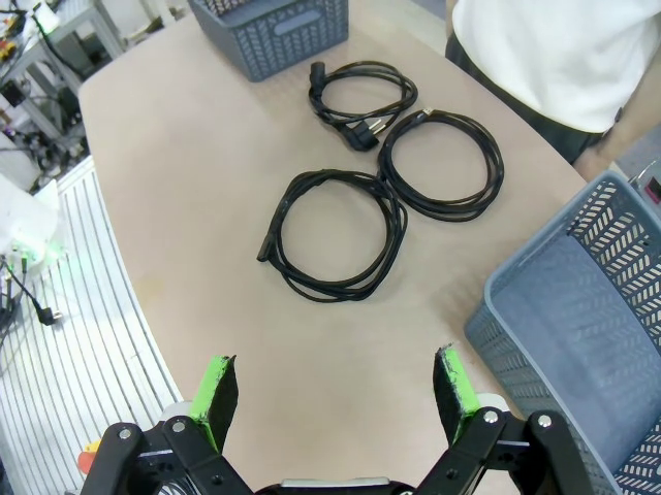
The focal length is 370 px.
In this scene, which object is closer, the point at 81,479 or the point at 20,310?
the point at 81,479

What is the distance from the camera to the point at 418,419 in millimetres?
357

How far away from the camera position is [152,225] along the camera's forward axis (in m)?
0.488

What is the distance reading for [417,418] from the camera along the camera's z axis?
0.358m

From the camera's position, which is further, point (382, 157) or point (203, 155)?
point (203, 155)

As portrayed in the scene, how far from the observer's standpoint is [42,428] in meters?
0.512

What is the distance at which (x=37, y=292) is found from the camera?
0.629m

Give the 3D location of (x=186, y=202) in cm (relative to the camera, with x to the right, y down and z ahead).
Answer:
(-20.2, -7.3, 49.3)

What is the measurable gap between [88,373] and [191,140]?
453 mm

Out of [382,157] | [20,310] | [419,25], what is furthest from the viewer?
[419,25]

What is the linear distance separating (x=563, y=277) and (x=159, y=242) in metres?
0.525

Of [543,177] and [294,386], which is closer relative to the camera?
[294,386]

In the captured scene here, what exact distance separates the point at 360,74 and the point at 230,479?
587 millimetres

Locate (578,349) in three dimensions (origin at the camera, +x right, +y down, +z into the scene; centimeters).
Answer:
(28.8, 11.0, 35.8)

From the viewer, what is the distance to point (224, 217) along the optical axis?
0.477m

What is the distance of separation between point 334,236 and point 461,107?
28.2cm

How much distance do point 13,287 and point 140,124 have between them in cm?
50.2

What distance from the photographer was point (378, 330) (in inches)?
15.73

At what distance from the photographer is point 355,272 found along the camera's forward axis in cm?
42.7

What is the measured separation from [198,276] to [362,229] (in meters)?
0.211

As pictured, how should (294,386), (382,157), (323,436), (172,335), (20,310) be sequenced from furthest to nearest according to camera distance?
(20,310) → (382,157) → (172,335) → (294,386) → (323,436)

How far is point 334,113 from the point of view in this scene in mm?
498

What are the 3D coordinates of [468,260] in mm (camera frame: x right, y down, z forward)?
(161, 7, 418)
